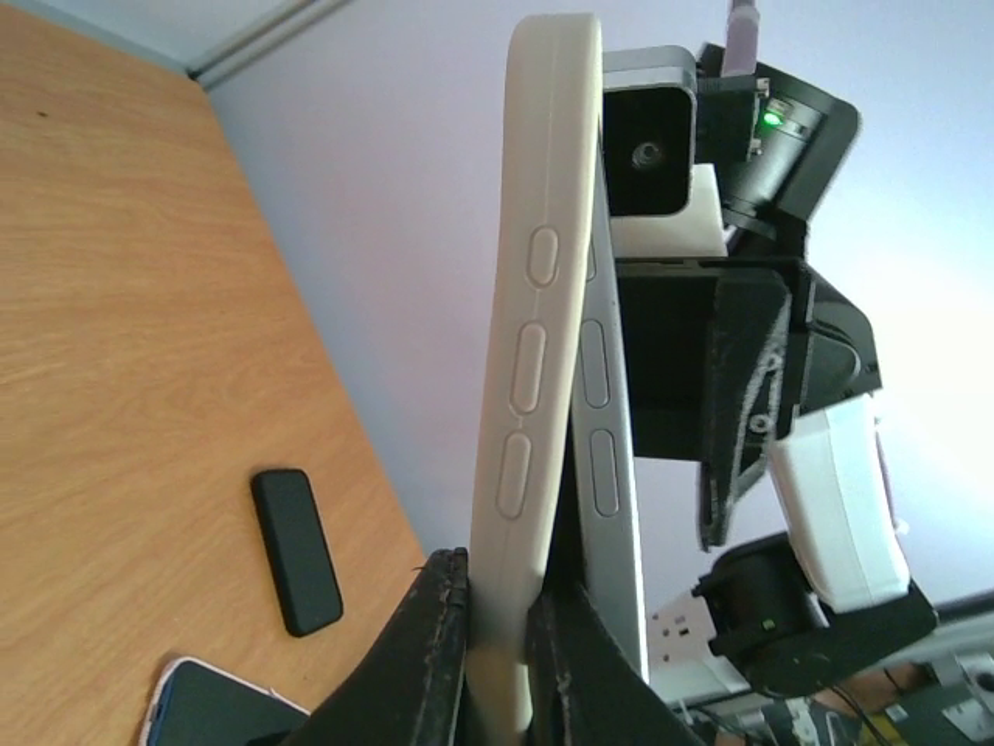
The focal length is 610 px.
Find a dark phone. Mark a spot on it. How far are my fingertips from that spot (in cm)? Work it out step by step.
Where the fingertips would meet: pixel (496, 584), depth ~ 9.5 cm
Dark phone: pixel (305, 582), depth ~ 54.7 cm
Forward = object depth - fingertip depth = 54.7 - 9.5 = 45.2 cm
Right of the fingertips ~ -16.9 cm
Down from the fingertips ~ 15.9 cm
Total distance = sqrt(forward**2 + right**2 + down**2) = sqrt(45.2**2 + (-16.9)**2 + 15.9**2) = 50.8 cm
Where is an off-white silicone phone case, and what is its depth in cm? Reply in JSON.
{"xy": [553, 86], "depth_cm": 7.8}
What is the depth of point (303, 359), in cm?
71.3
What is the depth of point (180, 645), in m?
0.42
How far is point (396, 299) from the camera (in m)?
0.79
